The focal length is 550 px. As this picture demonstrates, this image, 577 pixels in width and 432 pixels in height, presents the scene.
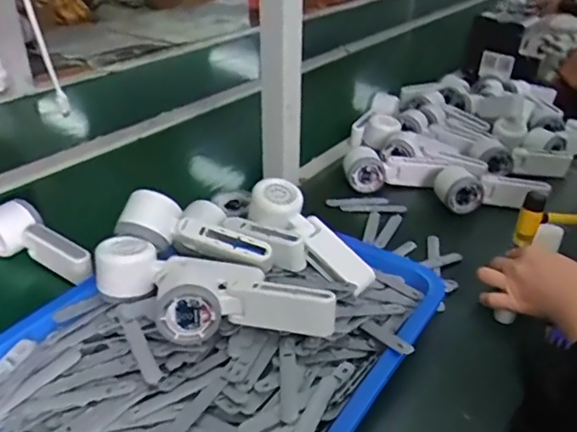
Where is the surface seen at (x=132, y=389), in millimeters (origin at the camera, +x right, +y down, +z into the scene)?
(-135, 151, 478)

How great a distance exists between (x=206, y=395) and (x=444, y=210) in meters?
0.501

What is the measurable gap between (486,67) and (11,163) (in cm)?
117.6

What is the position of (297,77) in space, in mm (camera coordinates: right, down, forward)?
(13, -189, 755)

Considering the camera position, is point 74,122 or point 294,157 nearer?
point 294,157

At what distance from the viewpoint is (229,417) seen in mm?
462

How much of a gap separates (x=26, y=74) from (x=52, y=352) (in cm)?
90.1

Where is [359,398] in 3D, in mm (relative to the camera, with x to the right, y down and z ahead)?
(61, 158, 469)

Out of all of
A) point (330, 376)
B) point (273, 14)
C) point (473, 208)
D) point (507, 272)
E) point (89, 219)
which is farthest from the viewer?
point (89, 219)

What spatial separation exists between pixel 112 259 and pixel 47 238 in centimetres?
17.2

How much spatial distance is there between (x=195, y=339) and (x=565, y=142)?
76.5cm

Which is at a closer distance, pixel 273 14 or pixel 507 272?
pixel 507 272

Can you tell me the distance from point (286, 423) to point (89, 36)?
5.344 feet

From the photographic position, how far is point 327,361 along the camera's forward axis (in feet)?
1.690

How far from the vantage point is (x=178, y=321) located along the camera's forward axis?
0.500m

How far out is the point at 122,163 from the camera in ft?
4.944

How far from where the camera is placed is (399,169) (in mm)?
855

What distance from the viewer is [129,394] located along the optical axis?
1.557 ft

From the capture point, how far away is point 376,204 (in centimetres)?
82.0

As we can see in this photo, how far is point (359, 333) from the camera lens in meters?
0.554

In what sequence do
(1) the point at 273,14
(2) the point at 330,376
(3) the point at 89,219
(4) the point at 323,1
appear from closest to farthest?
(2) the point at 330,376, (1) the point at 273,14, (3) the point at 89,219, (4) the point at 323,1

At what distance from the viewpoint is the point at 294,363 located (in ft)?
1.644

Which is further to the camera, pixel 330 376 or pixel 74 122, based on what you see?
pixel 74 122
